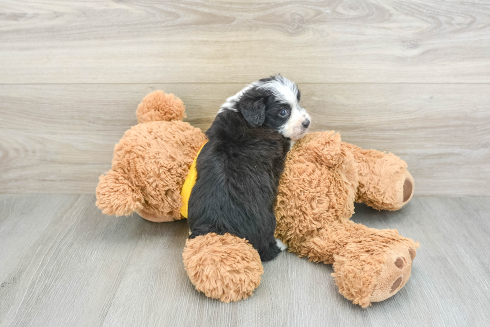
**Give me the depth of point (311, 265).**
763mm

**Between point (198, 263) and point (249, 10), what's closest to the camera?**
Point (198, 263)

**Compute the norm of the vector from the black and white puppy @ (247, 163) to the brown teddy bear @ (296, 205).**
106mm

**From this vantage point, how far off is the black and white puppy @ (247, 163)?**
721mm

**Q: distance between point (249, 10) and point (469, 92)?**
417mm

